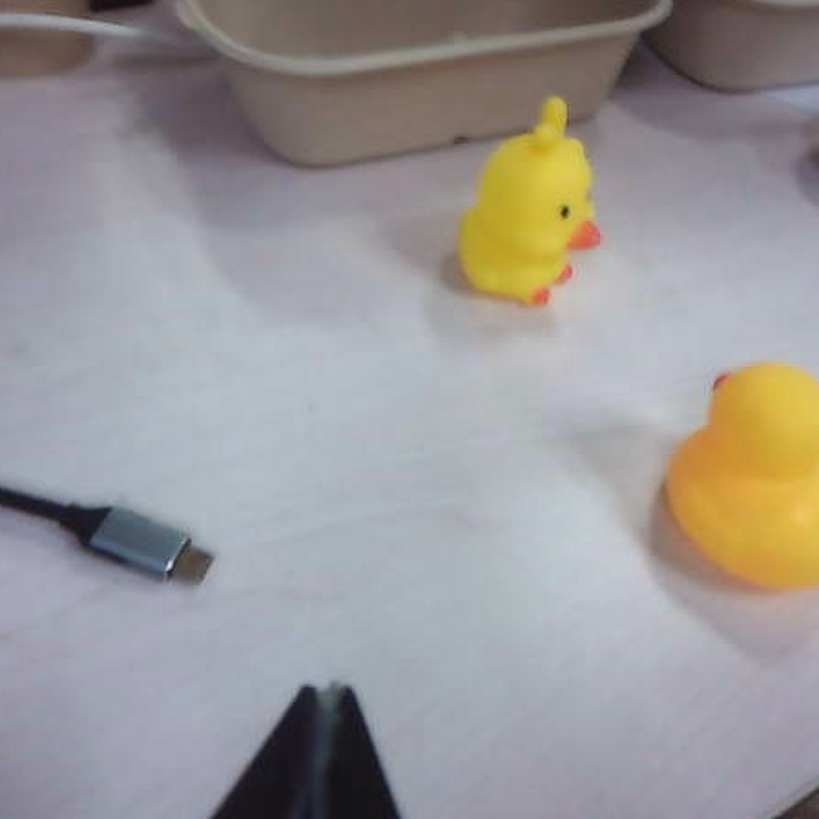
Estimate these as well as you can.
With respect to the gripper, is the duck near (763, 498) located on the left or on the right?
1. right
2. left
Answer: 1
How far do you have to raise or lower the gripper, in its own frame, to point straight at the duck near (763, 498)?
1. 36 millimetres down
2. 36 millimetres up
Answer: 1
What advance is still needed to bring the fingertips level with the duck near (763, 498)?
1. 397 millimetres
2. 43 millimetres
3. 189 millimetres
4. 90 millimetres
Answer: 4
